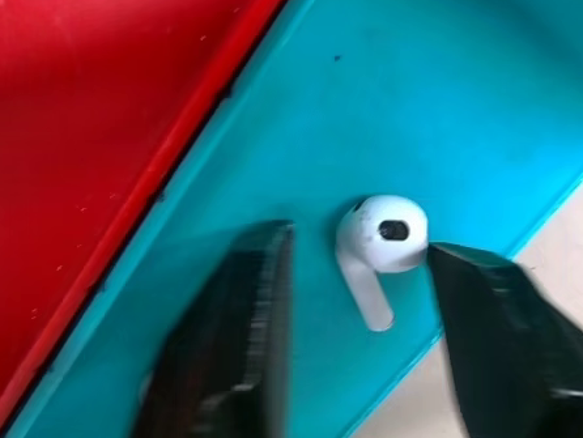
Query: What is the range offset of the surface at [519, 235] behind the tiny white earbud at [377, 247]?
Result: 2.5 cm.
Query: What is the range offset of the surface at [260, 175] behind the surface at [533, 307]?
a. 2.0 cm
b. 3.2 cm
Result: b
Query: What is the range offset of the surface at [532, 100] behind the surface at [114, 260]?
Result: 2.3 cm.
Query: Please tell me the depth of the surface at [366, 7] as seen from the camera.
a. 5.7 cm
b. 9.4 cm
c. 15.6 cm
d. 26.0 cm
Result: b
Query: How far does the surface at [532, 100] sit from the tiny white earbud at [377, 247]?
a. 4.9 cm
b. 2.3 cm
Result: a
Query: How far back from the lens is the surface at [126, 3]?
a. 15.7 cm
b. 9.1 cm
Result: b
